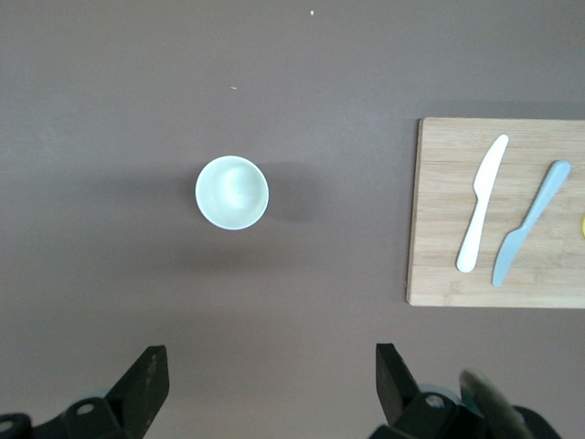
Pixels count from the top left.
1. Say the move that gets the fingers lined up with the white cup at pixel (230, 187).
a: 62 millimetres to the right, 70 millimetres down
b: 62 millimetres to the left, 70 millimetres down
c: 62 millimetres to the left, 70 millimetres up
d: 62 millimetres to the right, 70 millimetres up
c
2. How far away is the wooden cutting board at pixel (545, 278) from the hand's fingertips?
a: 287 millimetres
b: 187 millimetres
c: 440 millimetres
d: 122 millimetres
c
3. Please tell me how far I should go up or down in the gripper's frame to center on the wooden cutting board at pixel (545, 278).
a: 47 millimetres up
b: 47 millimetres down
b
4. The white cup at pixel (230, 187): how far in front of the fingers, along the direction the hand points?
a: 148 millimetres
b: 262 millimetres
b
